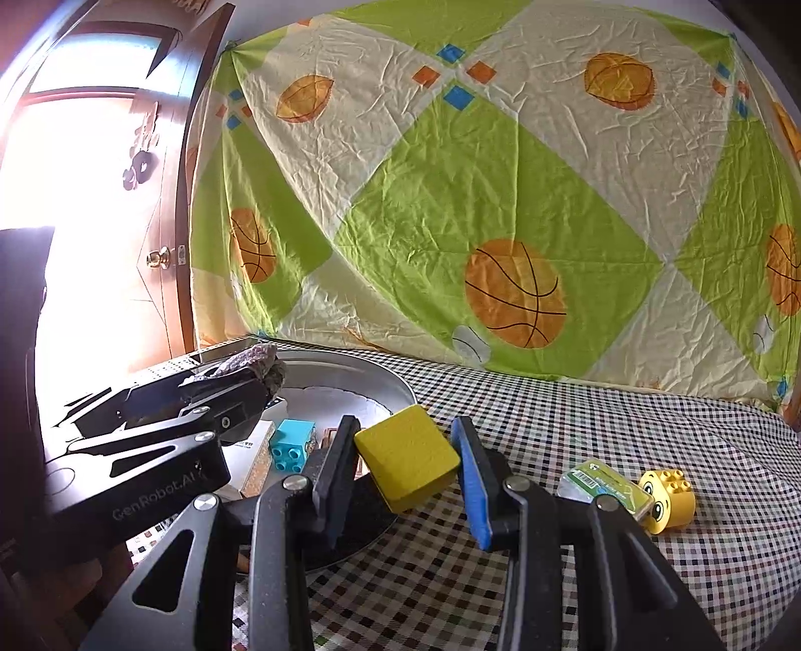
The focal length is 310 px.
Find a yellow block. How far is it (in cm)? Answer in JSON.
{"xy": [408, 458], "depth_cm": 9.7}
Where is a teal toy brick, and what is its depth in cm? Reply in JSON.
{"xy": [292, 446], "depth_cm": 23.2}
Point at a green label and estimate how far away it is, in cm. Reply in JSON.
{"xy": [604, 483], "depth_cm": 19.1}
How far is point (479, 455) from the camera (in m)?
0.09
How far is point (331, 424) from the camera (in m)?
0.32
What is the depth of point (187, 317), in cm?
69.0
